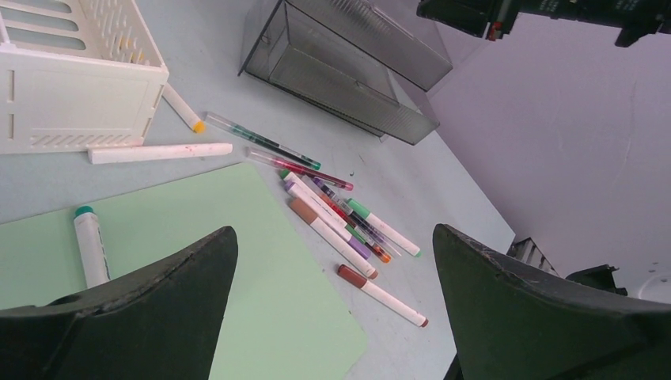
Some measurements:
If the wrist camera were aimed at the purple marker @ (294, 190), which way should it pan to aim at the white marker @ (134, 153), right or left?
a) right b) left
b)
If the purple marker @ (294, 190) and the white marker @ (134, 153) swapped places, which way would the purple marker @ (294, 190) have to move across the image, right or left?
a) left b) right
a)
